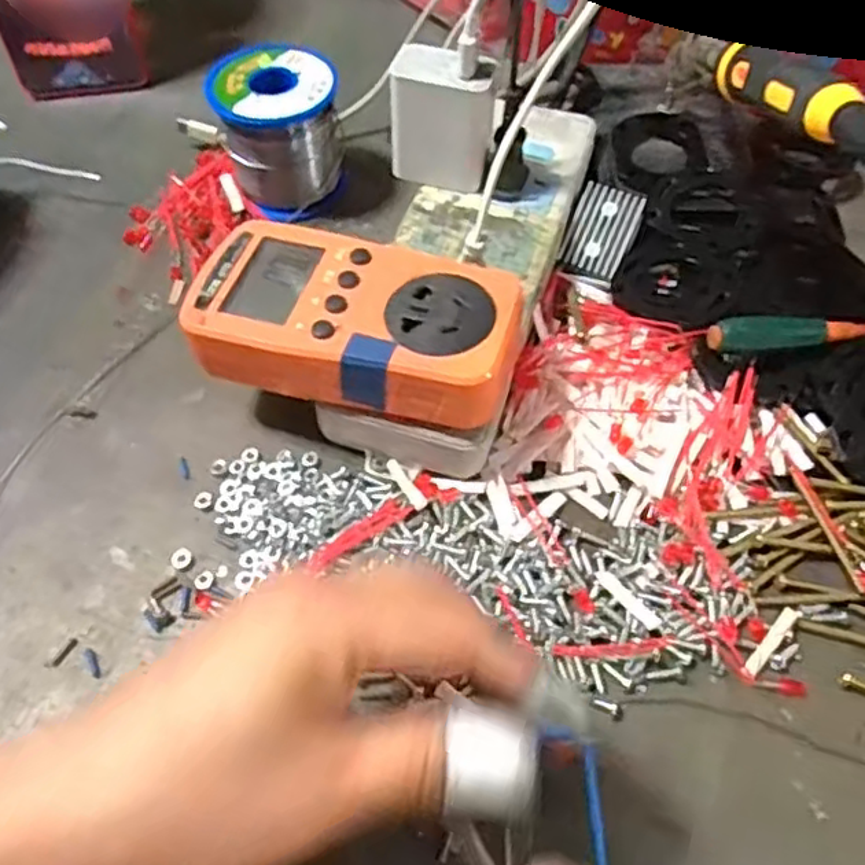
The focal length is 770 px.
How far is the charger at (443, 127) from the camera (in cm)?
36.6
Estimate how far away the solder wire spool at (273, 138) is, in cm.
41.5
